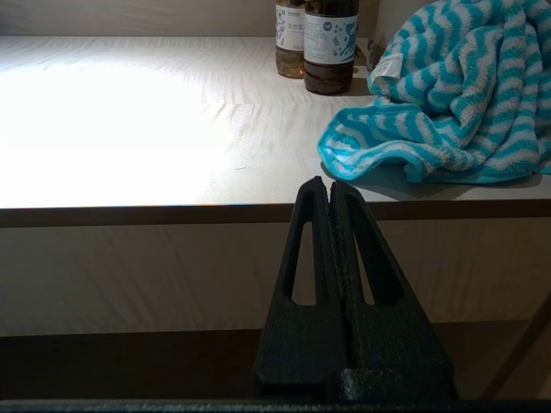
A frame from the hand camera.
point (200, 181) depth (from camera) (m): 0.322
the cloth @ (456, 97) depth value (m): 0.304
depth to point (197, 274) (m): 0.340
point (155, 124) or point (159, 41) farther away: point (159, 41)
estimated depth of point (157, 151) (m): 0.365
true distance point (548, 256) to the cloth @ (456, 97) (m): 0.177
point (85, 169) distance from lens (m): 0.340
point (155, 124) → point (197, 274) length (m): 0.176
